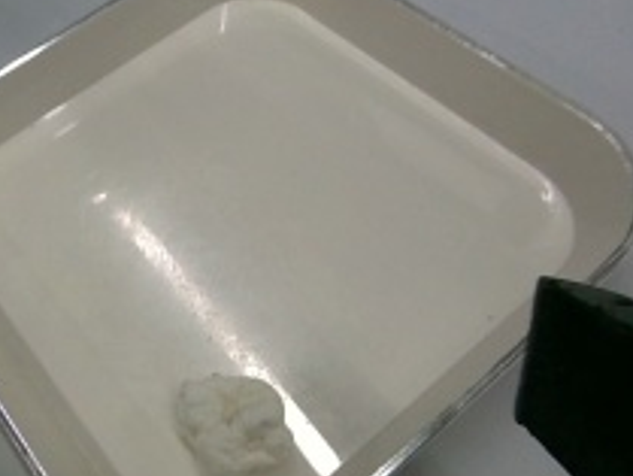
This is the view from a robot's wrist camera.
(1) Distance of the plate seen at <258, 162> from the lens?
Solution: 18.4 cm
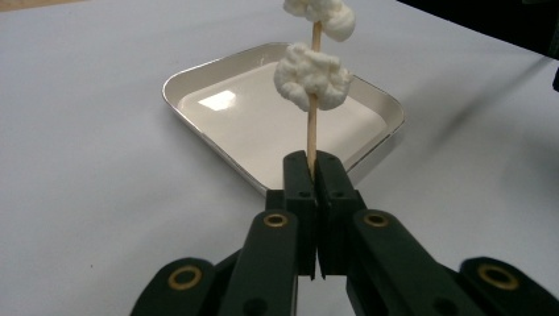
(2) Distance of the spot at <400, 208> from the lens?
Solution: 18.2 cm
